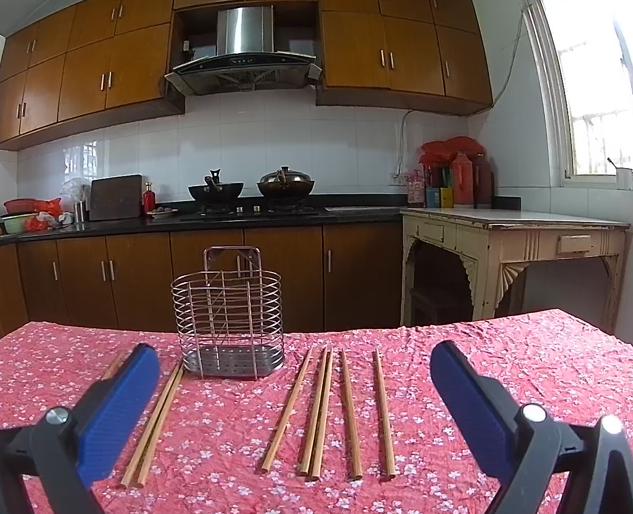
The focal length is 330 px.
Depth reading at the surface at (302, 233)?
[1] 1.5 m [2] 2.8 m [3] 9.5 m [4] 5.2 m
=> 1
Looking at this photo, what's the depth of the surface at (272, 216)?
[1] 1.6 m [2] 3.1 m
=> 1
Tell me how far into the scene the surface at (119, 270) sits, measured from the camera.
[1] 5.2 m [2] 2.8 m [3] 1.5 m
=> 3
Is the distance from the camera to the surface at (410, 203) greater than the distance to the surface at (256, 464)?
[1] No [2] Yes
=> 2
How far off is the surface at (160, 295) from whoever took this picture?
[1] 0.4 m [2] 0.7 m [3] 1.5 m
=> 3
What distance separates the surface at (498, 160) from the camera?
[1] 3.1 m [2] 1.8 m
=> 2
